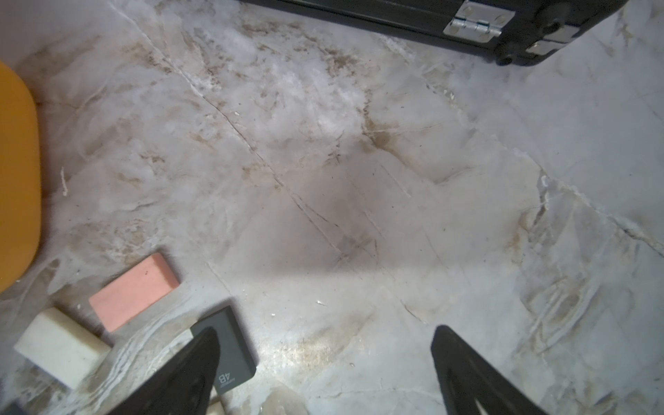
Suppose someone at the camera is told the dark eraser located at (236,369) is rightward of the white eraser located at (56,343). Were they told the truth?
yes
To push the white eraser located at (56,343) toward the dark eraser located at (236,369), which side of the white eraser located at (56,343) does my hand go on, left or right, from the camera's view?
left
Suppose the image is mirrored so that its left and right trade places. Is the pink eraser located at (148,281) then on the left or right side?
right
